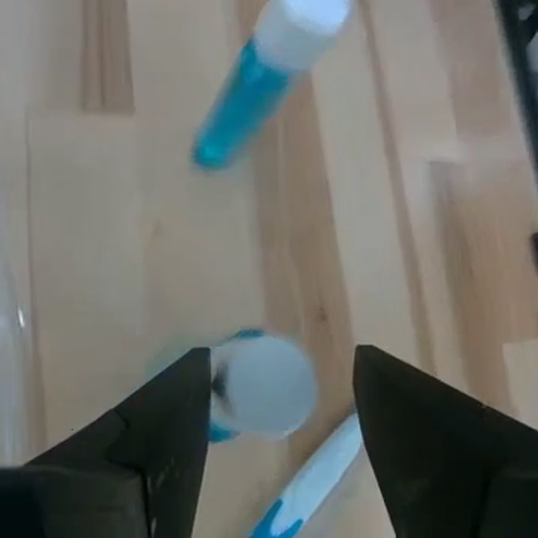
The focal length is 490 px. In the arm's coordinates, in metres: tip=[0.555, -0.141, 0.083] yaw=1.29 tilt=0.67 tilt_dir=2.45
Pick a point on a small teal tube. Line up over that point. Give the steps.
Small teal tube: at (259, 84)
Going straight down, the gripper lands at: (202, 376)
Error right in the image ≈ 0.001 m
Error up in the image ≈ 0.089 m
Image right, in the arm's axes = (cos(yaw), sin(yaw)) = (cos(1.29), sin(1.29)) = (0.277, 0.961)
Image up, in the arm's axes = (-sin(yaw), cos(yaw)) = (-0.961, 0.277)
Move = error right × image right + error up × image up = 0.001 × (0.277, 0.961) + 0.089 × (-0.961, 0.277) = (-0.085, 0.026) m
New position = tip + move = (0.555, -0.141) + (-0.085, 0.026) = (0.470, -0.115) m
Distance to move = √((-0.085)² + 0.026²) = 0.089 m
Already lined up (within 0.02 m)? 0.089 ≥ 0.02, so no
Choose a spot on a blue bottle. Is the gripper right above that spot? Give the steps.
Blue bottle: at (298, 27)
Going straight down, the gripper lands at: (202, 376)
Error right in the image ≈ 0.004 m
Error up in the image ≈ 0.090 m
Image right, in the arm's axes = (cos(yaw), sin(yaw)) = (cos(1.29), sin(1.29)) = (0.277, 0.961)
Image up, in the arm's axes = (-sin(yaw), cos(yaw)) = (-0.961, 0.277)
Move = error right × image right + error up × image up = 0.004 × (0.277, 0.961) + 0.090 × (-0.961, 0.277) = (-0.085, 0.029) m
New position = tip + move = (0.555, -0.141) + (-0.085, 0.029) = (0.470, -0.112) m
Distance to move = √((-0.085)² + 0.029²) = 0.090 m
Lined up (within 0.02 m)? 0.090 ≥ 0.02, so no
